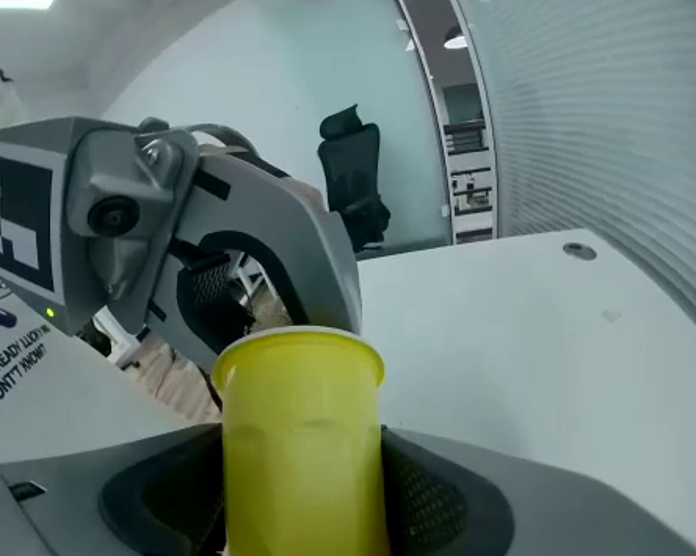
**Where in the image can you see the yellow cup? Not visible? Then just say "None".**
(298, 464)

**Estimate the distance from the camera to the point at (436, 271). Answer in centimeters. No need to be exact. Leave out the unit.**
40

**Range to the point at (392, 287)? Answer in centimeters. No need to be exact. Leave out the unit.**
39

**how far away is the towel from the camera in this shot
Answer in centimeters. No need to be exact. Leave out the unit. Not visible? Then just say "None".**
None

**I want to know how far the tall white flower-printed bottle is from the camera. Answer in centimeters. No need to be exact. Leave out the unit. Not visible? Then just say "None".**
None

